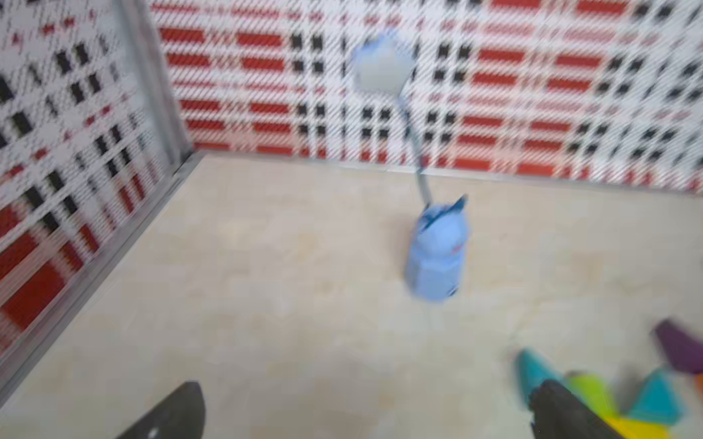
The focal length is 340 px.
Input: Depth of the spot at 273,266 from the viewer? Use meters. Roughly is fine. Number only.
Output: 0.41
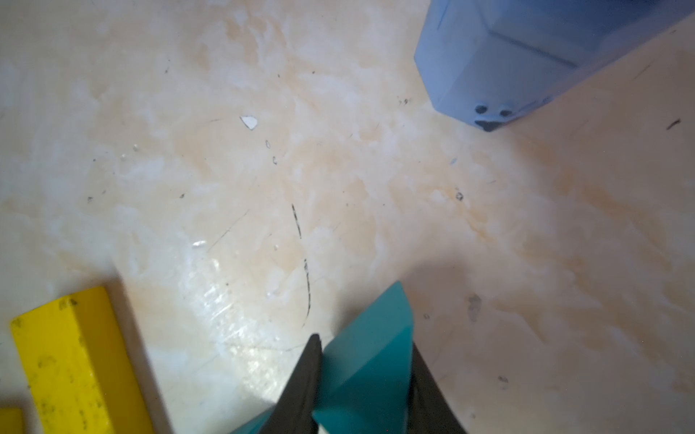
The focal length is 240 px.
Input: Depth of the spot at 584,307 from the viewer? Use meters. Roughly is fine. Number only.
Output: 0.10
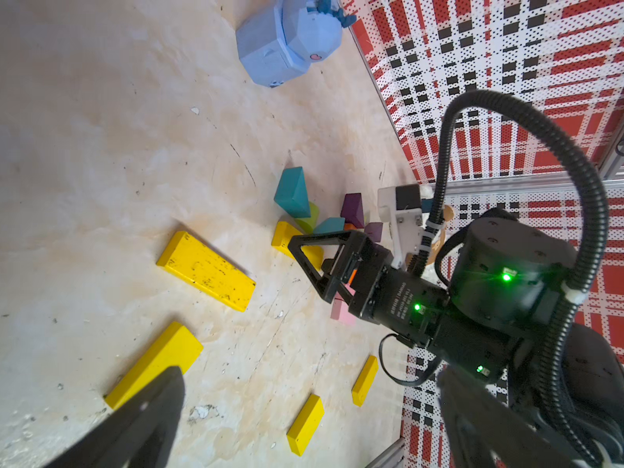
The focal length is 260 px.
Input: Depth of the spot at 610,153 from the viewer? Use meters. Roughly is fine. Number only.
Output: 0.60
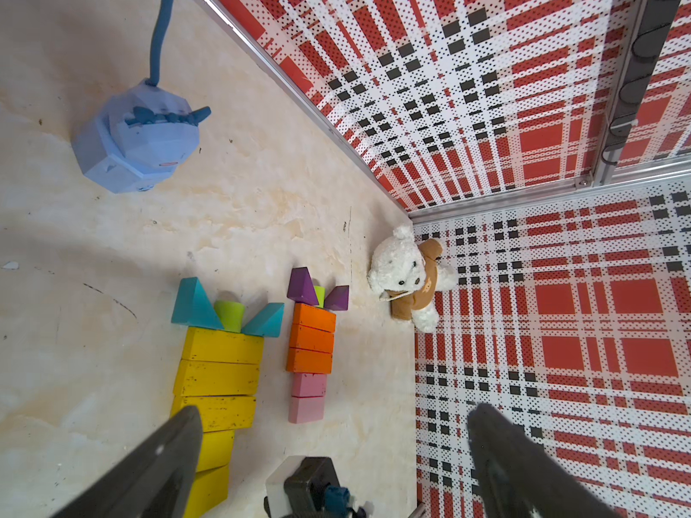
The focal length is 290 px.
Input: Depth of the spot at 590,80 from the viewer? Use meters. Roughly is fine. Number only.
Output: 0.48
